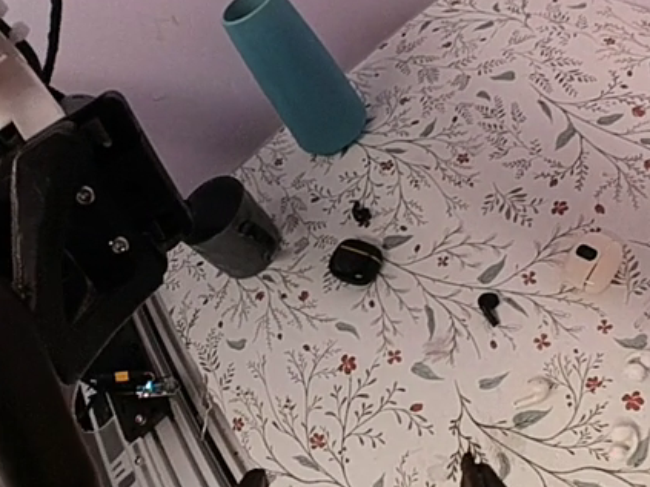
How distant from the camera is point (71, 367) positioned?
125 millimetres

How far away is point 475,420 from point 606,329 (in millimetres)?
131

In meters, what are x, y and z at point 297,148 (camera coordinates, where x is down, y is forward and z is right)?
(-0.126, 0.687, -0.037)

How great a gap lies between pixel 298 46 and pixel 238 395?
0.371m

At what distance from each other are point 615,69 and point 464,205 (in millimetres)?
249

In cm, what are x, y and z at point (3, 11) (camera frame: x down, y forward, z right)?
(-7.8, 14.6, -11.2)

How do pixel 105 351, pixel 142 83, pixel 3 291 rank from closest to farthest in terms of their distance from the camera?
pixel 3 291 → pixel 105 351 → pixel 142 83

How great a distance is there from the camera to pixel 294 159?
67.8cm

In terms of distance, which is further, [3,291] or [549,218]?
[549,218]

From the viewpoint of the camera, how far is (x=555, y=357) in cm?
39.3

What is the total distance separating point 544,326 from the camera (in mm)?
411

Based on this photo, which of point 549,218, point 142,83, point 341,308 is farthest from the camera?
point 142,83

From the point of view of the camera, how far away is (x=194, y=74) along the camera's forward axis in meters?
0.682

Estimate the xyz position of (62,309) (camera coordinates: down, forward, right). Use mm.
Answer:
(18, 126, -69)

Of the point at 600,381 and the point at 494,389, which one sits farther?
the point at 494,389

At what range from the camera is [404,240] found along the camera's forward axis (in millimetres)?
527

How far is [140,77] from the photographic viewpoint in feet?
2.109

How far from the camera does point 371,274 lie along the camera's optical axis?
0.514 meters

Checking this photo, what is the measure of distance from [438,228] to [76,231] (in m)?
0.406

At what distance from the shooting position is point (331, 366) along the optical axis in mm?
488

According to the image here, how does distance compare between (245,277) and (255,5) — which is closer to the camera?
(255,5)

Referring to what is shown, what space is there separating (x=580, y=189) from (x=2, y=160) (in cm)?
47.1

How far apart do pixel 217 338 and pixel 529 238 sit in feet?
1.137
